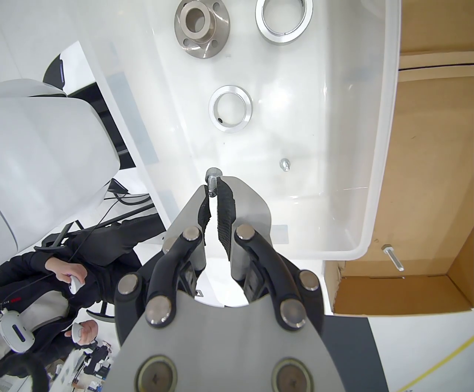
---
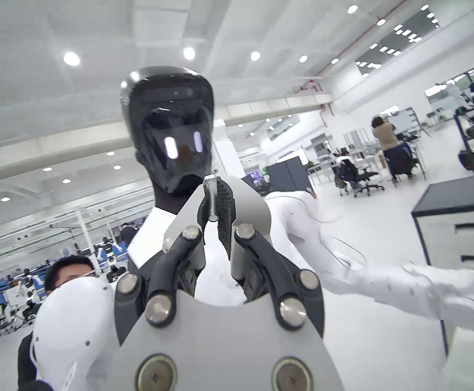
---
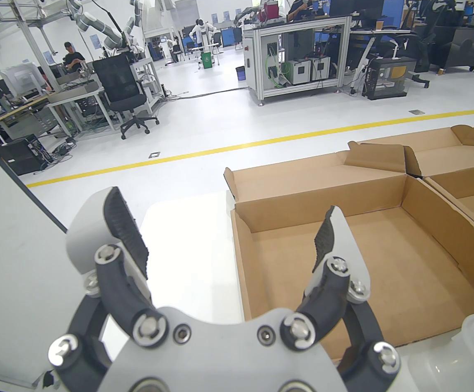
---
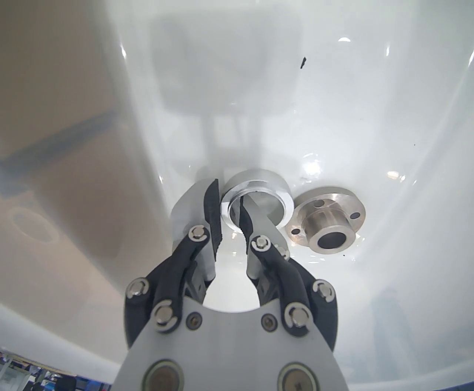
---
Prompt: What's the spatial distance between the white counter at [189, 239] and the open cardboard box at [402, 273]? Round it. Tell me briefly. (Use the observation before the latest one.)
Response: approx 35 cm

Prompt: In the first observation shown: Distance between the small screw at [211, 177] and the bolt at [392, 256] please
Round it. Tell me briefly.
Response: 29 cm

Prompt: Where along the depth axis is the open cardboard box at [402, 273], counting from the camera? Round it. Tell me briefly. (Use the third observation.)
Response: Close to 28 cm.

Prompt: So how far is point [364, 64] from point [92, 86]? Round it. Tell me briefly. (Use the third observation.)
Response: It comes to 386 cm.

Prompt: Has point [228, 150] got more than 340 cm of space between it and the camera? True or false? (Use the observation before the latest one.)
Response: false

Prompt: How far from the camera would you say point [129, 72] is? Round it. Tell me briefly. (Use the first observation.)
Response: Close to 16 cm.

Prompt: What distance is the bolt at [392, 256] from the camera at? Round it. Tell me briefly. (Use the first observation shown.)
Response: The depth is 24 cm.

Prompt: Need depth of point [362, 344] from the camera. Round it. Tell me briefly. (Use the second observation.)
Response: Looks like 105 cm.

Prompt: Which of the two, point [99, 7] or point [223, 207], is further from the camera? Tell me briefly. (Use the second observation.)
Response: Point [99, 7] lies farther out.

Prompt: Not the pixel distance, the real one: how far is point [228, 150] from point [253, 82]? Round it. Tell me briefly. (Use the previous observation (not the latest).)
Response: About 150 cm, straight-line.

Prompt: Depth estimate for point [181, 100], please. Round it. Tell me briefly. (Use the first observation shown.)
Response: About 22 cm.

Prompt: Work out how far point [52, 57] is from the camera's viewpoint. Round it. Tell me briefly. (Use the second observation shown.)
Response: Approximately 256 cm.

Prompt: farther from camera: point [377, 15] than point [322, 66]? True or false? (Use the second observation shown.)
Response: false

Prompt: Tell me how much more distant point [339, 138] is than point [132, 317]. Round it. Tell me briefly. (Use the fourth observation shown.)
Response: Something like 3 cm.

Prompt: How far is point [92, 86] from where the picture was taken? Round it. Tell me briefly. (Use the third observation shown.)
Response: About 276 cm.

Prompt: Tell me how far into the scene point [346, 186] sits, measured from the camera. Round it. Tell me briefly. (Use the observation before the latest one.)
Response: That's 36 cm.

